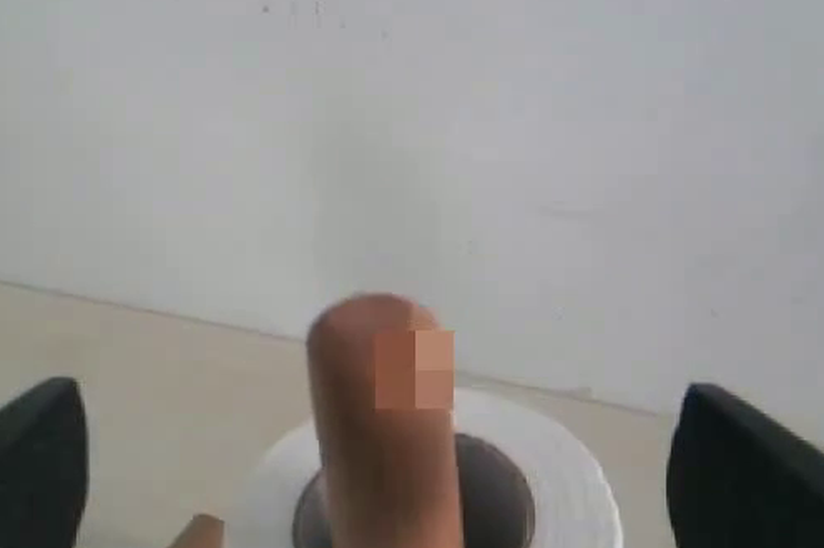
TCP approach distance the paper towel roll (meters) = 0.036
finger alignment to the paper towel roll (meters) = 0.033 to the right and 0.046 down
